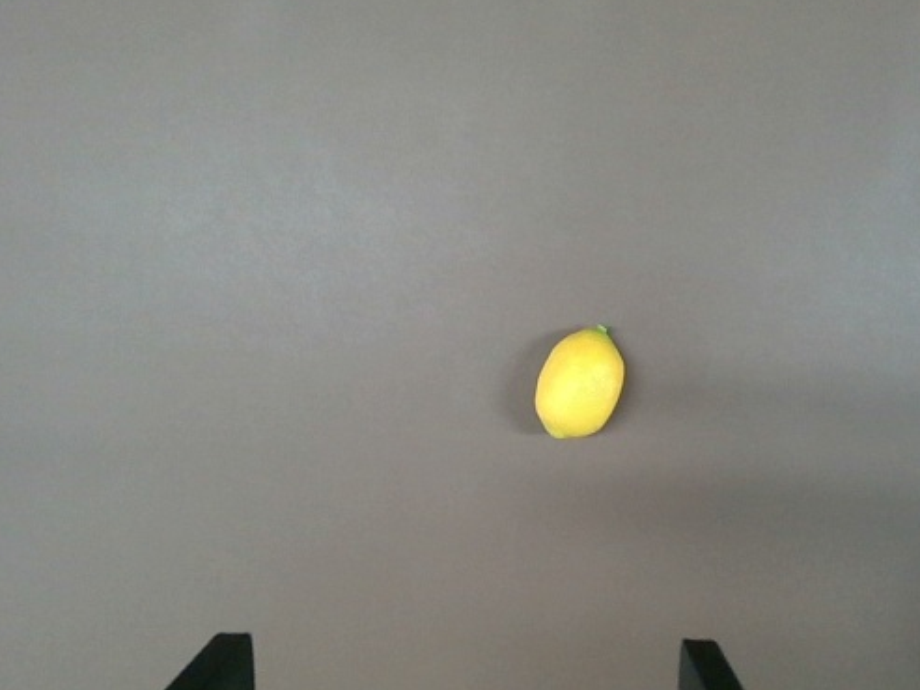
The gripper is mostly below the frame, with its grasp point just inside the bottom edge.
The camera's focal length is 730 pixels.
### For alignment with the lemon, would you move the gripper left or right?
right

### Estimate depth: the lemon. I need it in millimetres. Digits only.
548

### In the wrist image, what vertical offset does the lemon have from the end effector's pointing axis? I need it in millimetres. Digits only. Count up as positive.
42

